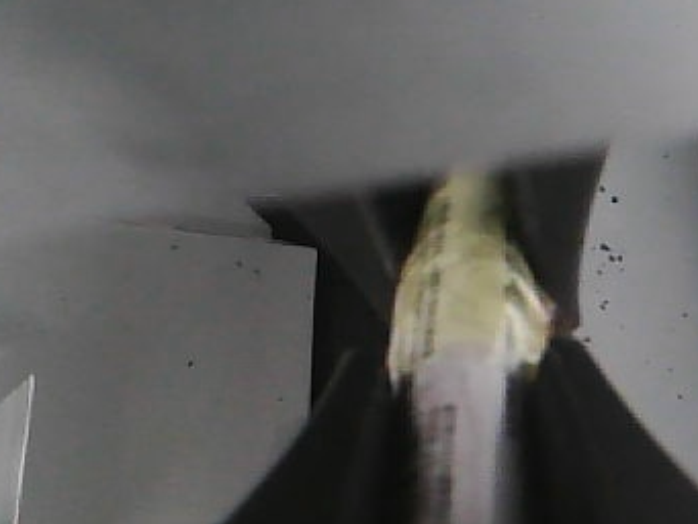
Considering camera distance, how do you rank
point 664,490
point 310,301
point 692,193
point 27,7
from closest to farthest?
1. point 27,7
2. point 664,490
3. point 310,301
4. point 692,193

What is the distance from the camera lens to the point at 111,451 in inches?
24.37

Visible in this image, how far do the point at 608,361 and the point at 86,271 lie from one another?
2.074ft

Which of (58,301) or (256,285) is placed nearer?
(58,301)

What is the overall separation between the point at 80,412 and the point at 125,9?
0.572m

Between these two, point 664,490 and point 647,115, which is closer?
point 647,115

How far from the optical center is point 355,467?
0.089 meters

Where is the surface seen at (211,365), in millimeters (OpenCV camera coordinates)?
(-95, 71, 737)

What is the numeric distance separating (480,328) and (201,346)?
0.629 m

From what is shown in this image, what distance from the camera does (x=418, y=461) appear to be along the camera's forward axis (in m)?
0.094

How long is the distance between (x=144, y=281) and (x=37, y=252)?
10.2cm

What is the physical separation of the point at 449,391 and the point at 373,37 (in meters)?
0.059

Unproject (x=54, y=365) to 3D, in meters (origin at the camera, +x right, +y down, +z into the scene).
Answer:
(-0.156, 0.053, 0.573)

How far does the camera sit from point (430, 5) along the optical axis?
0.044m

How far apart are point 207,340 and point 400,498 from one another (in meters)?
0.650

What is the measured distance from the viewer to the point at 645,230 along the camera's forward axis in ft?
3.526

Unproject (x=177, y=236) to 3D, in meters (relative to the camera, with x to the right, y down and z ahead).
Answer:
(-0.114, -0.018, 0.695)

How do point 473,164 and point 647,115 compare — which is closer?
point 647,115

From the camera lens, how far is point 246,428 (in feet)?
2.584

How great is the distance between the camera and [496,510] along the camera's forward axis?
8.7 centimetres

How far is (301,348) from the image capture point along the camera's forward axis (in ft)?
2.966

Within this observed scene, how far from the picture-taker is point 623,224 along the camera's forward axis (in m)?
1.079

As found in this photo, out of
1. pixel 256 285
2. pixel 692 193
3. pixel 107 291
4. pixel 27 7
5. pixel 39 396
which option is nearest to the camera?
pixel 27 7
